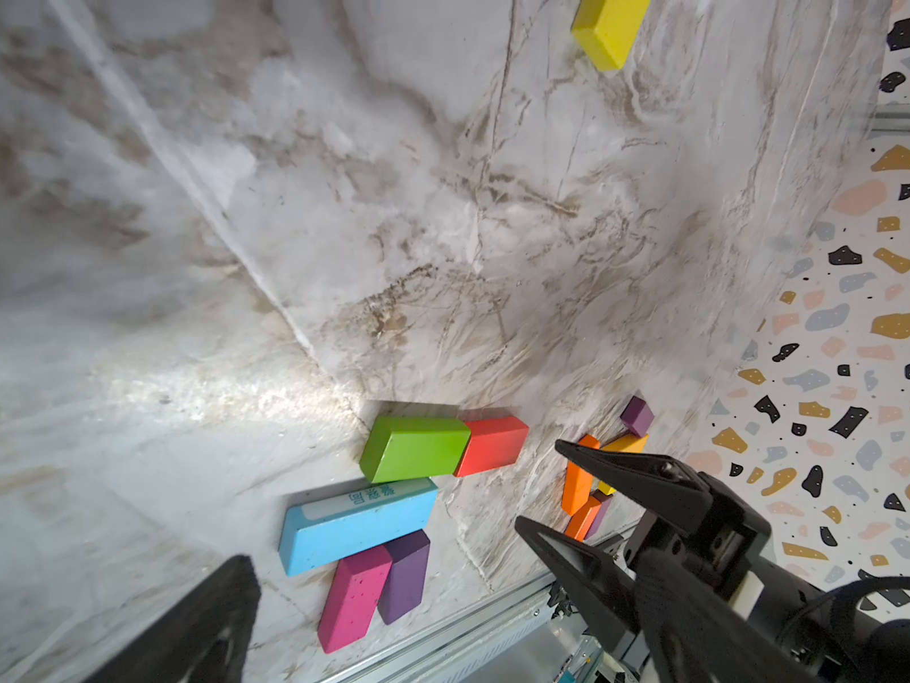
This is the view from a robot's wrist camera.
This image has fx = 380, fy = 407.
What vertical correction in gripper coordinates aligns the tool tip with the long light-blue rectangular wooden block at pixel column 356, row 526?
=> Shift 7.5 centimeters down.
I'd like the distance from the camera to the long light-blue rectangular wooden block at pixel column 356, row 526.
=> 19.7 centimeters or so.
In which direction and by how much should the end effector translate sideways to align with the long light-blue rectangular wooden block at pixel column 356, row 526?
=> Roughly 4.6 centimeters to the left.
